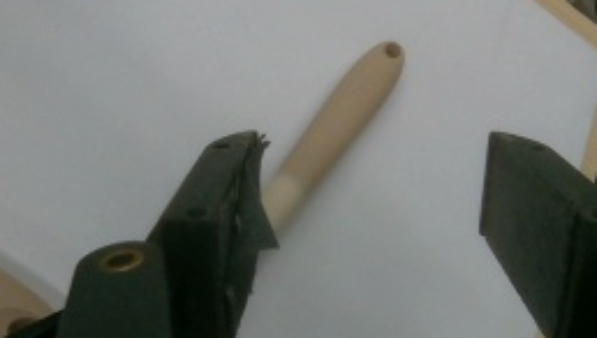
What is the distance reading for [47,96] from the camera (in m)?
0.205

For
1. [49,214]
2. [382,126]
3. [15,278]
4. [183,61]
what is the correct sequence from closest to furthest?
[15,278] < [49,214] < [183,61] < [382,126]

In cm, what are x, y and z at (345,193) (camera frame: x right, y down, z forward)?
(2.2, 1.1, 23.2)

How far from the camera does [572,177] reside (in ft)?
0.257

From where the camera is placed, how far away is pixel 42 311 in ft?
0.521

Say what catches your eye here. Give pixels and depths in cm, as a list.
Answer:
- skimmer handle (334, 128): 22.6 cm

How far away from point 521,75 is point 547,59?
1.58 inches

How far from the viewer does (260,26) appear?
0.263 meters

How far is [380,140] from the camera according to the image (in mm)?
255

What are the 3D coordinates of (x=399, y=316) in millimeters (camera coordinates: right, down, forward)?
(42, 61, 212)

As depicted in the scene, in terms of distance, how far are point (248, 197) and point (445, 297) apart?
16.1cm

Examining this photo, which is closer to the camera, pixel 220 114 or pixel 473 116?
pixel 220 114

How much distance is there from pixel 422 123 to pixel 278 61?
8.5 centimetres

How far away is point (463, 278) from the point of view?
0.232 metres

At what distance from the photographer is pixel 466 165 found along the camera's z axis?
267 millimetres

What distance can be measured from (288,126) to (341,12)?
0.311 feet

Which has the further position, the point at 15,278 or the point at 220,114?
the point at 220,114

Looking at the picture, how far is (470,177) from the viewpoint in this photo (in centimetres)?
26.5
